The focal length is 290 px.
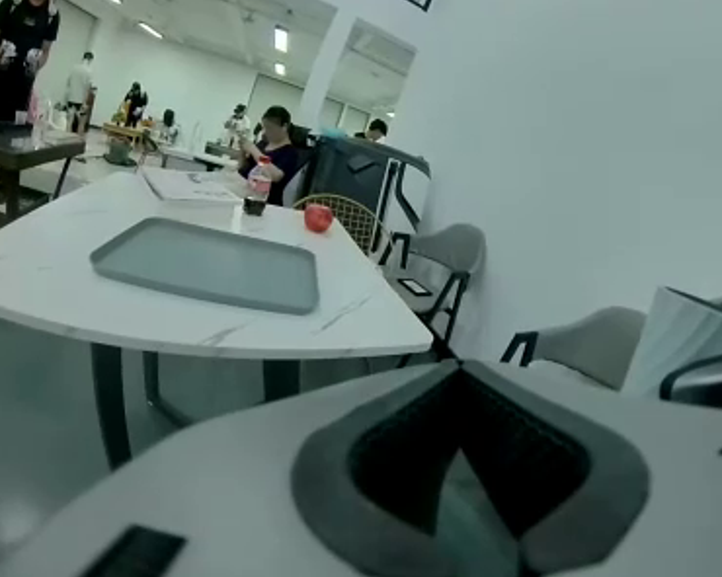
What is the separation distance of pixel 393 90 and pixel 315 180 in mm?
3586

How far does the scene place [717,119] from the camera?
376 millimetres

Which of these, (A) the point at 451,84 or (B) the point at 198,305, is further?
(A) the point at 451,84

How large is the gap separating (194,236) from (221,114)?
5.271m

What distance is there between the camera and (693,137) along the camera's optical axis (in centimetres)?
46.6

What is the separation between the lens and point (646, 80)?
571 millimetres

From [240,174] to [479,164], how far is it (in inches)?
62.91

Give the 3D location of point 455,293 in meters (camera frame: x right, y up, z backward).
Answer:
(0.462, -0.035, -1.429)

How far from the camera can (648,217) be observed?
661 mm

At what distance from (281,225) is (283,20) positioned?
423.9 centimetres

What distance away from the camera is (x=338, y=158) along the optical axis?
1535 millimetres

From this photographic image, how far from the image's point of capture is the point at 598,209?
0.844m

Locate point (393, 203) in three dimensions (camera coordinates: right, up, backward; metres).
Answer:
(0.174, 0.488, -1.667)

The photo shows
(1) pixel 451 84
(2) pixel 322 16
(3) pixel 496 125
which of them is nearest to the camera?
(3) pixel 496 125

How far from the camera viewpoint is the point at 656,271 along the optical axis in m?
0.653

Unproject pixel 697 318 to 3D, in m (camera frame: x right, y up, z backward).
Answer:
(0.146, -0.025, -0.081)

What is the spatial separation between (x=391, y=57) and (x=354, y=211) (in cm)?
306.8

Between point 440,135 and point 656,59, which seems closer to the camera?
point 656,59

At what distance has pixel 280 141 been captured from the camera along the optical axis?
1.951 meters

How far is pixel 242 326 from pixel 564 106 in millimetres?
1466

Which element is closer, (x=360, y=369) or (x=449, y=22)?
(x=360, y=369)

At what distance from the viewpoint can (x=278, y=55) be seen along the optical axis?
3.943 m

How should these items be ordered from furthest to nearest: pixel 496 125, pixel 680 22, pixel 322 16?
pixel 322 16
pixel 496 125
pixel 680 22
